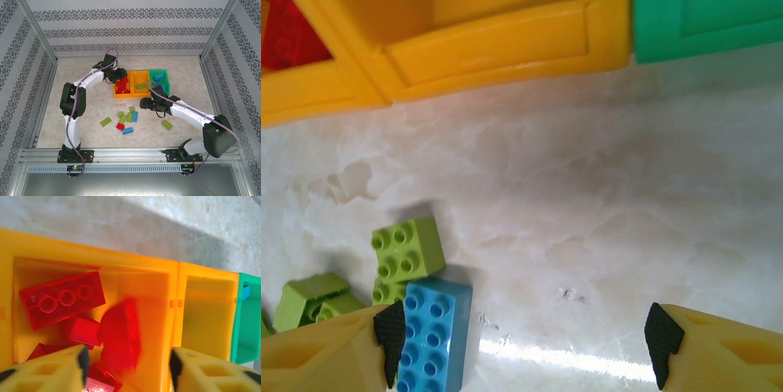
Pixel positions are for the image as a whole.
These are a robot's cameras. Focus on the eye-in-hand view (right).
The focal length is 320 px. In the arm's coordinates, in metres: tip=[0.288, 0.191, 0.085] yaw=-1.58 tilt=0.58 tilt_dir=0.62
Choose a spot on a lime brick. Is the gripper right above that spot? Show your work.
Lime brick: at (408, 257)
Spot straight below the gripper: (577, 269)
Offset right in the picture ≈ -0.086 m
Offset up in the picture ≈ 0.005 m
Picture right, in the arm's axes = (cos(yaw), sin(yaw)) = (cos(-1.58), sin(-1.58)) = (-0.009, -1.000)
Picture up, in the arm's axes = (-sin(yaw), cos(yaw)) = (1.000, -0.009)
Move = offset right × picture right + offset up × picture up = -0.086 × (-0.009, -1.000) + 0.005 × (1.000, -0.009) = (0.006, 0.086) m
New position = tip + move = (0.288, 0.191) + (0.006, 0.086) = (0.294, 0.277) m
Distance to move = √(0.006² + 0.086²) = 0.086 m
Lined up (within 0.02 m)? 0.086 ≥ 0.02, so no
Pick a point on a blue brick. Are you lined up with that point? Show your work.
Blue brick: at (432, 334)
Spot straight below the gripper: (577, 269)
Offset right in the picture ≈ -0.074 m
Offset up in the picture ≈ -0.037 m
Picture right, in the arm's axes = (cos(yaw), sin(yaw)) = (cos(-1.58), sin(-1.58)) = (-0.009, -1.000)
Picture up, in the arm's axes = (-sin(yaw), cos(yaw)) = (1.000, -0.009)
Move = offset right × picture right + offset up × picture up = -0.074 × (-0.009, -1.000) + (-0.037) × (1.000, -0.009) = (-0.036, 0.074) m
New position = tip + move = (0.288, 0.191) + (-0.036, 0.074) = (0.252, 0.265) m
Distance to move = √((-0.036)² + 0.074²) = 0.082 m
Lined up (within 0.02 m)? 0.082 ≥ 0.02, so no
